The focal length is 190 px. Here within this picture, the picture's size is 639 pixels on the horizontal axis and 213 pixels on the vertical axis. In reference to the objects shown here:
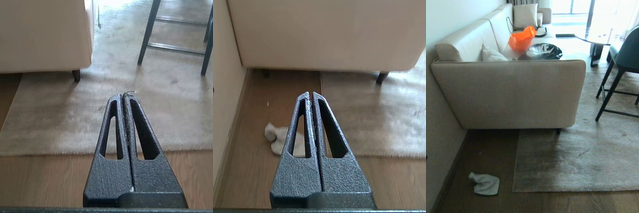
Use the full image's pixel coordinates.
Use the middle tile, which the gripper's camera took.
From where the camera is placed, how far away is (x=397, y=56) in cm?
94.6

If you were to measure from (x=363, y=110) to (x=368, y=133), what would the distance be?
138 mm

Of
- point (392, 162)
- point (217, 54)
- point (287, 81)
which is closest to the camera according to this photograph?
point (217, 54)

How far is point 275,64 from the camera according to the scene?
3.003 feet

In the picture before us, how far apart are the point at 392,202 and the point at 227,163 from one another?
2.135ft

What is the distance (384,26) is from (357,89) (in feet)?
1.23

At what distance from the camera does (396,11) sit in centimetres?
78.0

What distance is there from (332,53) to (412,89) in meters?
0.56

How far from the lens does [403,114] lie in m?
1.03

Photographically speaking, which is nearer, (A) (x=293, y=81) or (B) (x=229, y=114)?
(B) (x=229, y=114)

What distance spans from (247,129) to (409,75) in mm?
1001

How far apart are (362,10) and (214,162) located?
2.541 ft

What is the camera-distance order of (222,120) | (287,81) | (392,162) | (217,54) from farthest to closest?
(287,81) → (392,162) → (222,120) → (217,54)

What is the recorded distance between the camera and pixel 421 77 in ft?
4.10

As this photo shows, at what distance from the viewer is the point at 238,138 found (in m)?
0.82

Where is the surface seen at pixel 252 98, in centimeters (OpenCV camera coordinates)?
(-35.5, -4.2, 98.6)

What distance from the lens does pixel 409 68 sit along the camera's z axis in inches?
39.95

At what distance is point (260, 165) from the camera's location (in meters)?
0.77

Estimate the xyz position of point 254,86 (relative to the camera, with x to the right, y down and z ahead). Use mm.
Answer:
(-362, -111, 1039)

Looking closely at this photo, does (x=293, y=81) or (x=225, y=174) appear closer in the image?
(x=225, y=174)

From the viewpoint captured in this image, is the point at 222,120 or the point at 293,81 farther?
the point at 293,81

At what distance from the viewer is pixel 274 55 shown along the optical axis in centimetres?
87.6

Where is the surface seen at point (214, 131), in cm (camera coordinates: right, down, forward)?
(-35.0, 8.4, 59.7)
